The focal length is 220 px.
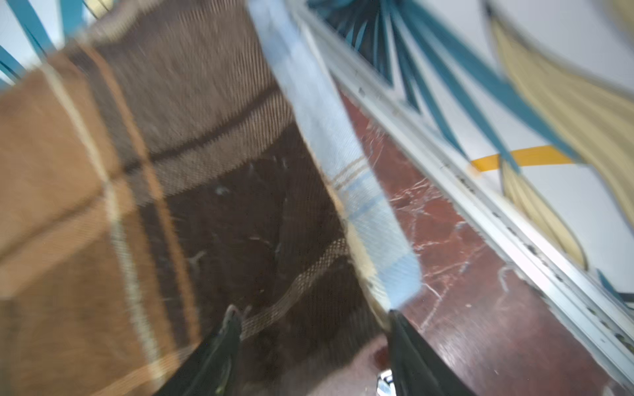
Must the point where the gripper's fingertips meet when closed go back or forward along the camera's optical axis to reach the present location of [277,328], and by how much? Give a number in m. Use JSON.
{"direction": "forward", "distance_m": 0.026}

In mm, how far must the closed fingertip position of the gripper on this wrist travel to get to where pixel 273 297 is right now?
37

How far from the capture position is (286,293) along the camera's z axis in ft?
0.405

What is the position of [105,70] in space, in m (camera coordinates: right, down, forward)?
(-0.151, -0.085, 0.163)

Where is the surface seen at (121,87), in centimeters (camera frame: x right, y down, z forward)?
(-13.6, -7.1, 15.9)

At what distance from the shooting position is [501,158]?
7.76 inches

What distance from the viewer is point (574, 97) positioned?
126mm

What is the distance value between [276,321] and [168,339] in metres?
0.064

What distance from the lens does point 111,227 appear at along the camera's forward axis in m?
0.142

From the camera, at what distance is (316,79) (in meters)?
0.170

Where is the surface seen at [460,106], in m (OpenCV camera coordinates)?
(0.131, -0.073, 0.197)

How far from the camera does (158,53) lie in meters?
0.160

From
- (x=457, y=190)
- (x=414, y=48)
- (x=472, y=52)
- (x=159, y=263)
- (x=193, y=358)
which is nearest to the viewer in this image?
(x=193, y=358)

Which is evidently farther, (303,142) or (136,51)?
(136,51)

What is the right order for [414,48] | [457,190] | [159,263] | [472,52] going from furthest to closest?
[457,190] > [414,48] > [472,52] > [159,263]

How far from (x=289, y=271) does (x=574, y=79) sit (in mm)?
184

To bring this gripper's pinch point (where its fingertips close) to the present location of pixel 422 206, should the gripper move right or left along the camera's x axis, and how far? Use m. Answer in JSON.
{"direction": "right", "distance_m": 0.091}

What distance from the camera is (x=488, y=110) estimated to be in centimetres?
17.7

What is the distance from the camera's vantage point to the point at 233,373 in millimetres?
87

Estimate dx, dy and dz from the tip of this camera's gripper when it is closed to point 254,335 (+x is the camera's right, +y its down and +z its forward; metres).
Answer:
(-0.032, 0.021, 0.027)

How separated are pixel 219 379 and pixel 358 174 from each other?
121 mm

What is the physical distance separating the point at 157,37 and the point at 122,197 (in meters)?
0.111

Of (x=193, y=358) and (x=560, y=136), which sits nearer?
(x=193, y=358)

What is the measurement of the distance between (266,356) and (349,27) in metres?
0.299

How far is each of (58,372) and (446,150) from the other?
0.349 m

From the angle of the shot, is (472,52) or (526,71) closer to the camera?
(526,71)

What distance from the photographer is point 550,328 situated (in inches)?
6.15
